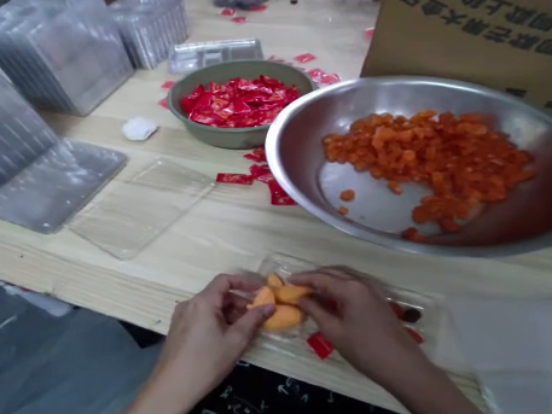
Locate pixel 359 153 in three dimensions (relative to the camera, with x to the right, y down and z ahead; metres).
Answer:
(0.120, -0.109, 0.582)

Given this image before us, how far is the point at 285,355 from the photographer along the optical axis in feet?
1.38

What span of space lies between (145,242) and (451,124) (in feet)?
1.59

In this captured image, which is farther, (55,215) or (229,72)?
(229,72)

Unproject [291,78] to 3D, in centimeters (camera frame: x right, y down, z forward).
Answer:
(2.5, -29.8, 64.4)

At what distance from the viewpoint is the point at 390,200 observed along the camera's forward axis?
1.809 feet

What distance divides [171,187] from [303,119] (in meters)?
0.23

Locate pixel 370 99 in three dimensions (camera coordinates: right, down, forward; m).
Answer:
(0.124, -0.193, 0.514)

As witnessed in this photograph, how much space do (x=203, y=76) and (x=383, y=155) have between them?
0.36m

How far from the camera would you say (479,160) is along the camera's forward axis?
1.822 feet

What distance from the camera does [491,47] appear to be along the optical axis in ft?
1.66

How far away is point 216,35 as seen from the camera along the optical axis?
2.783ft

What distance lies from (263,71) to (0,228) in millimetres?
537

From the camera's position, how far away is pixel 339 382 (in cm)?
41.0

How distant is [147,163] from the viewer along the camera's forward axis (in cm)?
58.5

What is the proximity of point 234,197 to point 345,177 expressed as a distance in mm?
166

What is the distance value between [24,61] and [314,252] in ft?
1.94

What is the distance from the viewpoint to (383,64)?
22.71 inches

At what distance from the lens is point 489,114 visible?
552mm

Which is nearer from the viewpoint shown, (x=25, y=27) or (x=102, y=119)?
(x=25, y=27)
